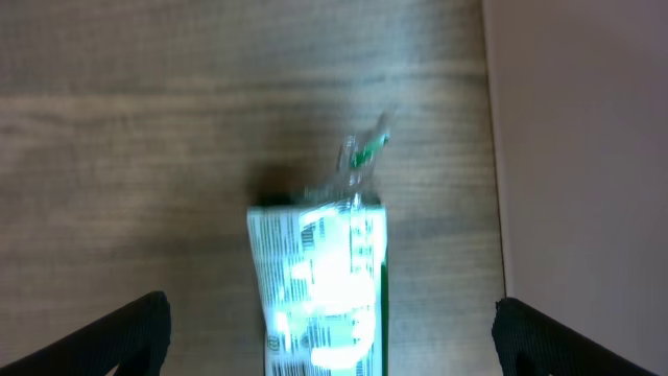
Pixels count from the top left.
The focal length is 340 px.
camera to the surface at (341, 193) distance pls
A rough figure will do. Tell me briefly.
162 mm or so.
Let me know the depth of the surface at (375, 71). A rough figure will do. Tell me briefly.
Approximately 153 mm.
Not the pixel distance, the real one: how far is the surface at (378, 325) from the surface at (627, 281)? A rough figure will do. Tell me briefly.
137 mm
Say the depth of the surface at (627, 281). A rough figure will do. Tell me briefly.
Its depth is about 174 mm.
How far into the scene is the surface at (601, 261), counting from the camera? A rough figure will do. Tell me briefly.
The depth is 172 mm.
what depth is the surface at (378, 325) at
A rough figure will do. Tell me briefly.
That's 145 mm.
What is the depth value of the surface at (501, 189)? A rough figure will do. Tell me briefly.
I'd estimate 164 mm.
